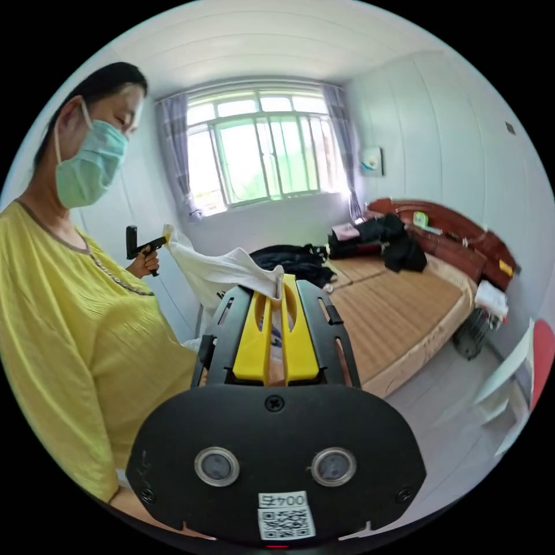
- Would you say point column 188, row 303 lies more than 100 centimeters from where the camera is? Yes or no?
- Yes.
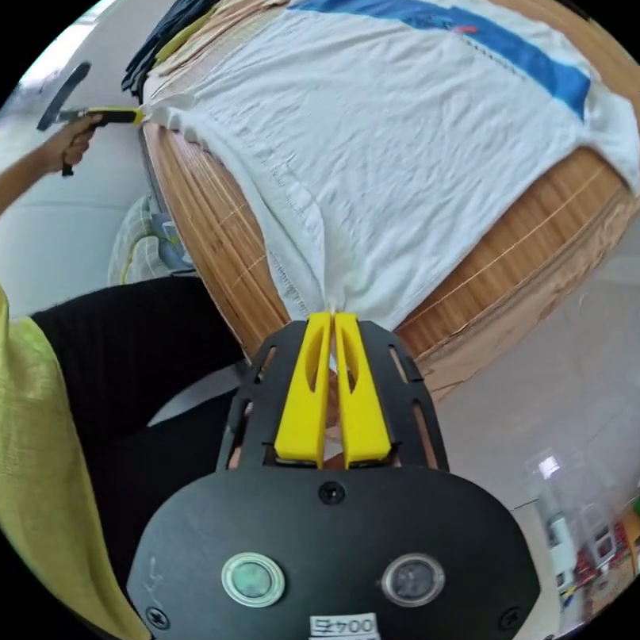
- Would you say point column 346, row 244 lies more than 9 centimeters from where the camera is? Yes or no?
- Yes.
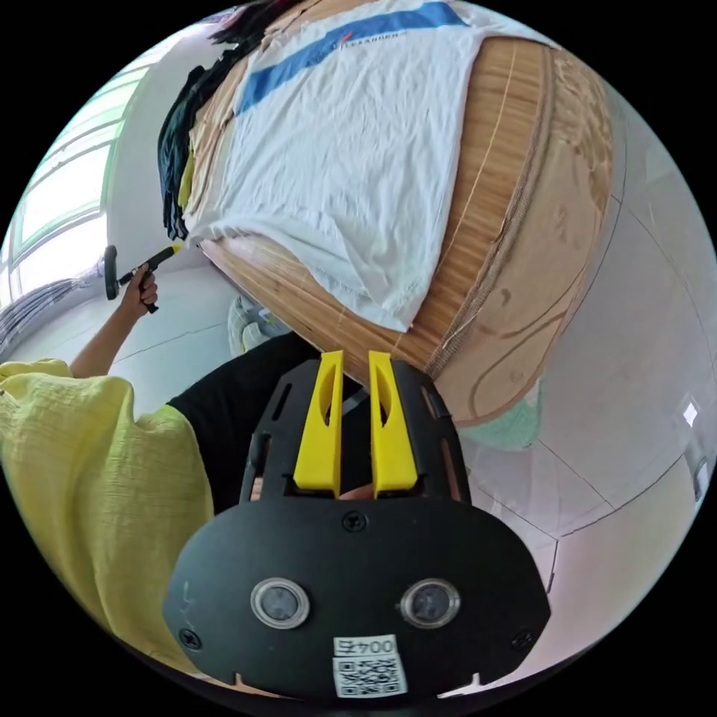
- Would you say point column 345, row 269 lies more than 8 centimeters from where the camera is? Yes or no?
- Yes.
